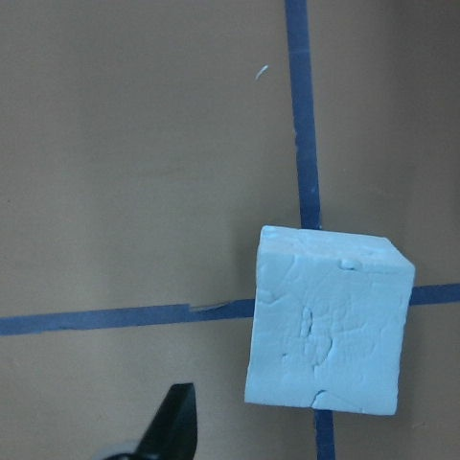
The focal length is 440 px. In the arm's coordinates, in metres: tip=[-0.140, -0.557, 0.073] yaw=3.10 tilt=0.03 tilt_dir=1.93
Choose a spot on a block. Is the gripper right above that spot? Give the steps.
Block: pixel (333, 296)
Spot straight below the gripper: (326, 380)
Offset right in the picture ≈ 0.003 m
Offset up in the picture ≈ 0.033 m
Picture right, in the arm's axes = (cos(yaw), sin(yaw)) = (cos(3.10), sin(3.10)) = (-0.999, 0.042)
Picture up, in the arm's axes = (-sin(yaw), cos(yaw)) = (-0.042, -0.999)
Move = offset right × picture right + offset up × picture up = 0.003 × (-0.999, 0.042) + 0.033 × (-0.042, -0.999) = (-0.004, -0.033) m
Goal = tip + move = (-0.140, -0.557) + (-0.004, -0.033) = (-0.144, -0.590) m
Distance to move = √((-0.004)² + (-0.033)²) = 0.033 m
Lined up (within 0.02 m)? 0.033 ≥ 0.02, so no
